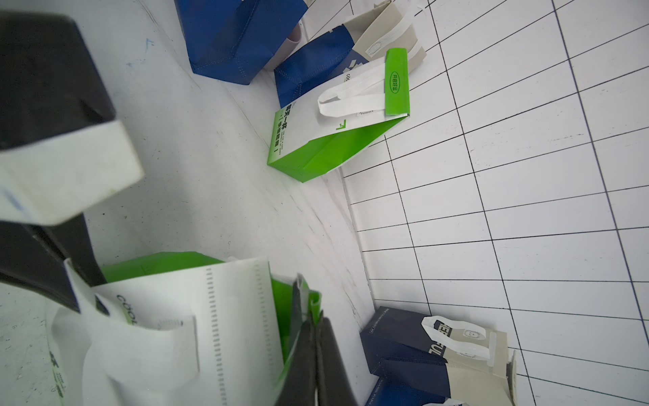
Query: Which image half, left or right, should the arm drop a lid in so it shares a side with the white handle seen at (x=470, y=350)?
Result: Right
Query: Moving the white handle away from the photo's centre by pushing: which side is the pusher on, left or right?
Result: Left
